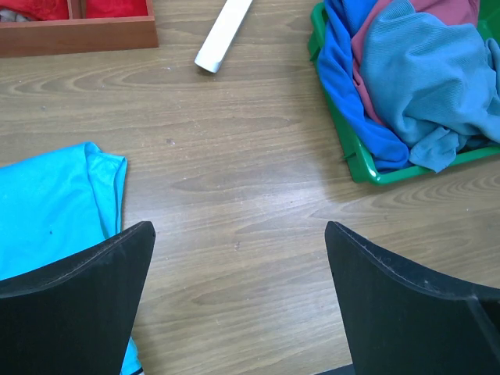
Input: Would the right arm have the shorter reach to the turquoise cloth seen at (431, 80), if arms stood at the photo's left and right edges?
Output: yes
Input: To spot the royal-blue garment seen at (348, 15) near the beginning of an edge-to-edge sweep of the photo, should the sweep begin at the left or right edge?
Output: right
